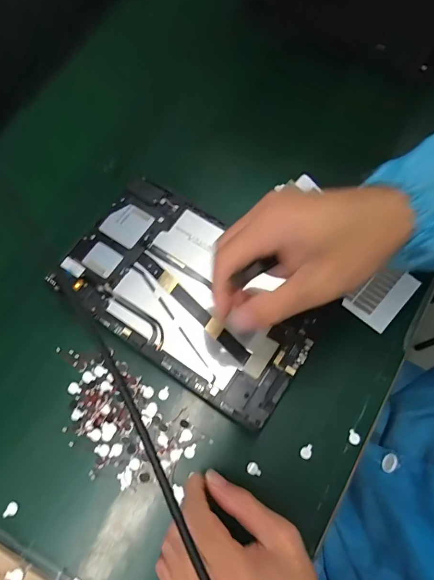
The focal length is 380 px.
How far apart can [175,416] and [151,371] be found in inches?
1.87

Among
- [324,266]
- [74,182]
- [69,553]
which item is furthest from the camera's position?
[74,182]

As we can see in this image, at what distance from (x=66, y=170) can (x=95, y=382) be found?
2.127 ft

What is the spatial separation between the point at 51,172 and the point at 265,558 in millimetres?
834

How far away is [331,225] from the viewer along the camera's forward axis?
0.23m

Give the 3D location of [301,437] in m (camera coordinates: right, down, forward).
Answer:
(0.074, 0.131, 0.329)

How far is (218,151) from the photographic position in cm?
90.1

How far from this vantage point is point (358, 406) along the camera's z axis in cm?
34.1

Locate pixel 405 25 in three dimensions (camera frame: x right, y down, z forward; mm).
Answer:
(245, -342, 554)

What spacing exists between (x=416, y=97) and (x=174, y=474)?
2.289 ft

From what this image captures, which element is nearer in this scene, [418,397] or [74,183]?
[418,397]

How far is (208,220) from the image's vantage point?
1.264 feet

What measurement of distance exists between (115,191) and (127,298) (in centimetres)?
59.0

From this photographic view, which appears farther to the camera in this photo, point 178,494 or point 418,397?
point 418,397

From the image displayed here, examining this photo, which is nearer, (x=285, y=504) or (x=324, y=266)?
(x=324, y=266)

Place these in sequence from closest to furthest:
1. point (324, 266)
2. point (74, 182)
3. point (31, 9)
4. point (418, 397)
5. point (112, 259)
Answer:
point (324, 266)
point (112, 259)
point (418, 397)
point (31, 9)
point (74, 182)

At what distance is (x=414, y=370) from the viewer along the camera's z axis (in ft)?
1.84

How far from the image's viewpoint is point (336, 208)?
0.783 feet

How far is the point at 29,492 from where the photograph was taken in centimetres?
30.1

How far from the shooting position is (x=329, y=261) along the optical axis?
233mm

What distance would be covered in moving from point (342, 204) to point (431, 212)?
0.05 meters

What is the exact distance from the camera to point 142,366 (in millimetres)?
347

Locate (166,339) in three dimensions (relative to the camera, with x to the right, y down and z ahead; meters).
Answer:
(-0.046, 0.045, 0.335)
